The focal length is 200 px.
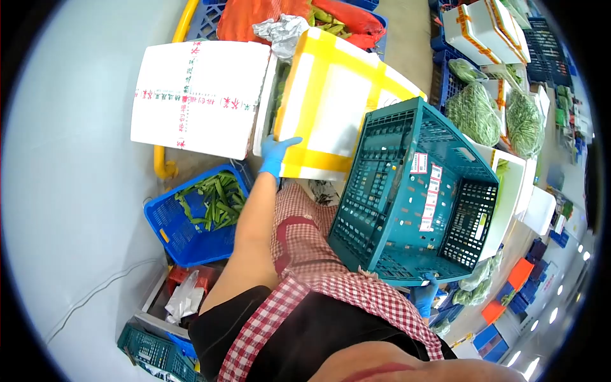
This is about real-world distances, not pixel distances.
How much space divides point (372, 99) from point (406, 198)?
0.35m

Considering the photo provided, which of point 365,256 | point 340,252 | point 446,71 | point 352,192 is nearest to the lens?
point 365,256

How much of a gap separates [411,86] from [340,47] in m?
0.34

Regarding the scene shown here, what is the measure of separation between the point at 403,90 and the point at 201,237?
1461 millimetres

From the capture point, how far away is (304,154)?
55.2 cm

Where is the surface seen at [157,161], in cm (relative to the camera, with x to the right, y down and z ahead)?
(-86.8, -16.5, 93.3)

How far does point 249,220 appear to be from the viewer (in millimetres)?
396

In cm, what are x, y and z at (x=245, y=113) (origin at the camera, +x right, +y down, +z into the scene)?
(-19.8, -27.0, 64.1)

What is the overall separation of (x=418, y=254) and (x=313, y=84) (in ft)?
2.31

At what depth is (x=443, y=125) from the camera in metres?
0.35

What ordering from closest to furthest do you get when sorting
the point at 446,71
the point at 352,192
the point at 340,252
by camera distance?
the point at 340,252 → the point at 352,192 → the point at 446,71

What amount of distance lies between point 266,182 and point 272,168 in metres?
0.05

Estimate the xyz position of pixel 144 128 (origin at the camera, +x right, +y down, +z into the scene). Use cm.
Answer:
(-68.1, -26.2, 61.5)

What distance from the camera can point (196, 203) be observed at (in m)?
1.23

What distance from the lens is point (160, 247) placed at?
123.1 centimetres

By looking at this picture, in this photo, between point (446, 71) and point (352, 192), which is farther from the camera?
point (446, 71)

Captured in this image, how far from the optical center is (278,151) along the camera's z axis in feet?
1.66

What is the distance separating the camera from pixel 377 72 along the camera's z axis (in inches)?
20.37

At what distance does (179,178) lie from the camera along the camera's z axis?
1.18 meters

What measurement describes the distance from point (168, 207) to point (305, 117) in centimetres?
112.0

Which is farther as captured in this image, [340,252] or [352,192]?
[352,192]

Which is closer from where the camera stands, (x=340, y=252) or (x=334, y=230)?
(x=340, y=252)

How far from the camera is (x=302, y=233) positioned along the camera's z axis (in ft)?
1.70
